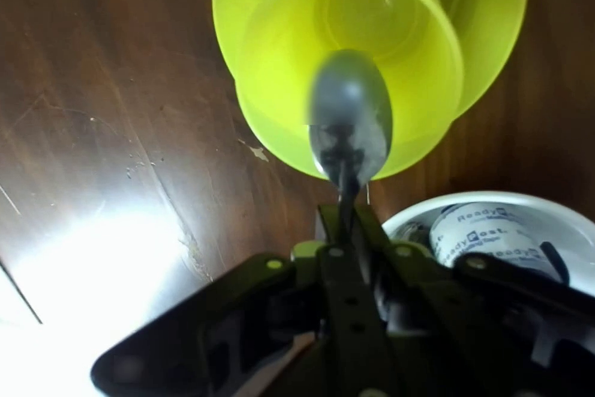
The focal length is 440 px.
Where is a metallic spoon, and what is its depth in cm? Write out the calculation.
Position in the image: (351, 127)
Opposite edges: (310, 145), (390, 145)
Size in the image = 390 − 310 = 80 px
Real size ≈ 2.7 cm
Distance = focal length × real size / size in the image = 440 × 2.7 / 80 = 14.8 cm
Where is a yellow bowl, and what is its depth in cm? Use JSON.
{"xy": [498, 18], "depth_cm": 18.7}
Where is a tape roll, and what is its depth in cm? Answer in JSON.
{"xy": [486, 237], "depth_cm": 22.1}
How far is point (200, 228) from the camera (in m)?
0.356
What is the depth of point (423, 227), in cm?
27.3
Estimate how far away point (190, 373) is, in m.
0.085
